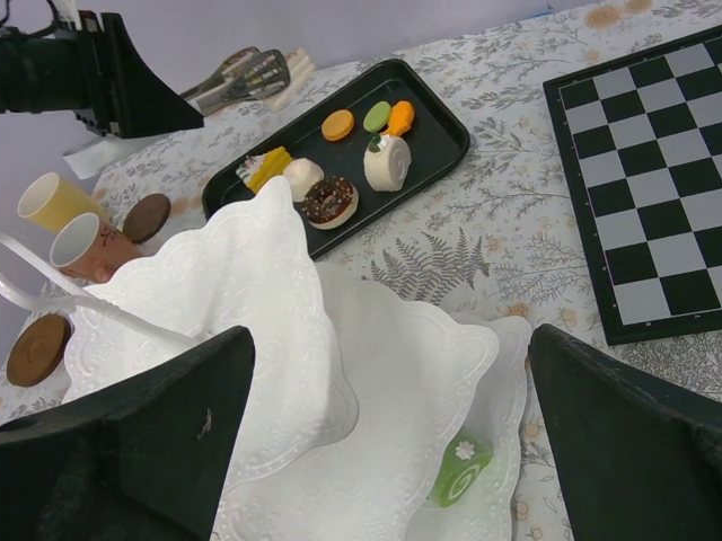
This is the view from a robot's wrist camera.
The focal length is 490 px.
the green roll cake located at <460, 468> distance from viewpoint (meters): 0.356
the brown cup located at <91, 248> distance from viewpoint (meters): 0.625
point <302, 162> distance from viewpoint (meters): 0.638
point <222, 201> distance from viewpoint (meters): 0.721
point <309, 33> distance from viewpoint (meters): 0.729
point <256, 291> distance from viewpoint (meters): 0.242
